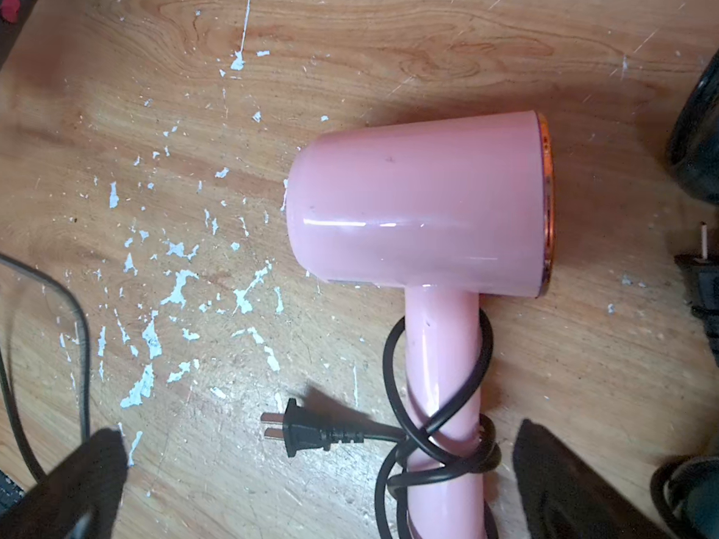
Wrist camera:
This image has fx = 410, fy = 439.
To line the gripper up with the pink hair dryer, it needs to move 38 mm right.
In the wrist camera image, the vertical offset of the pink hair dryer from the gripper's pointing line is 16 mm up.
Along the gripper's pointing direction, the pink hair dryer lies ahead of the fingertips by 90 mm.
